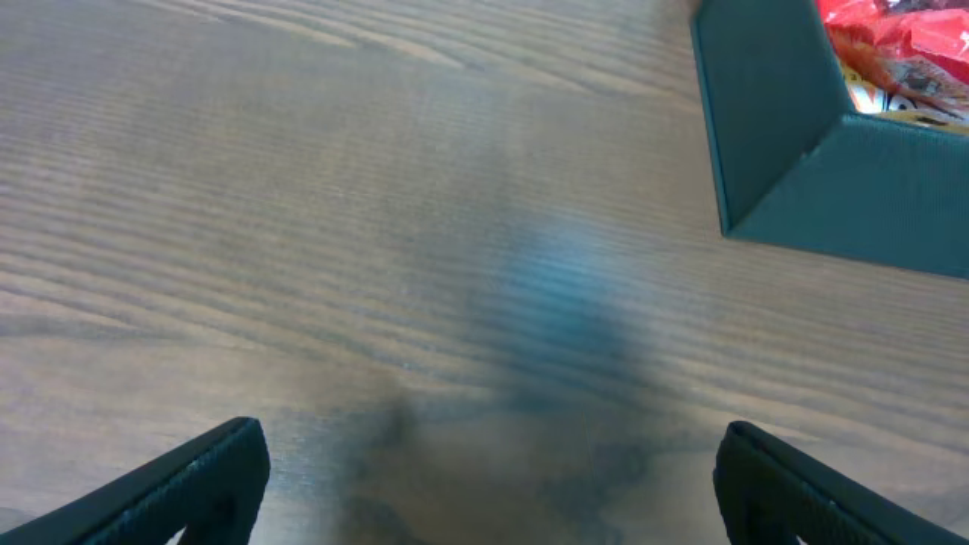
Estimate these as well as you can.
**Question:** Is the box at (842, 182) inside 10 cm of the manipulator's finger tips?
**Answer:** No

